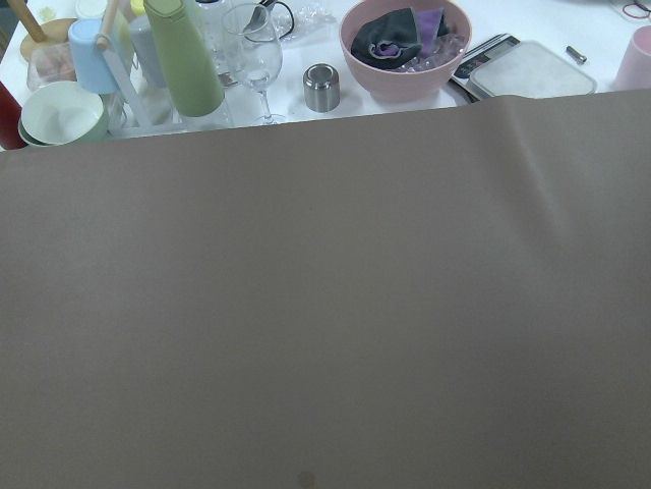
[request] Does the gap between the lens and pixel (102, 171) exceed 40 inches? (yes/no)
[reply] no
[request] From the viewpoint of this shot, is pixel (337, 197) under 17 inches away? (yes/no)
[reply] no
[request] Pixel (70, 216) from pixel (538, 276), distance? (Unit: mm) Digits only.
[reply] 578
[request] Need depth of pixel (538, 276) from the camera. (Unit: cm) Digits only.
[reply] 50.2
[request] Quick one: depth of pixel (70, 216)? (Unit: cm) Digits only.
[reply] 62.0
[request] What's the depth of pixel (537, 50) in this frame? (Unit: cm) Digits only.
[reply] 99.4
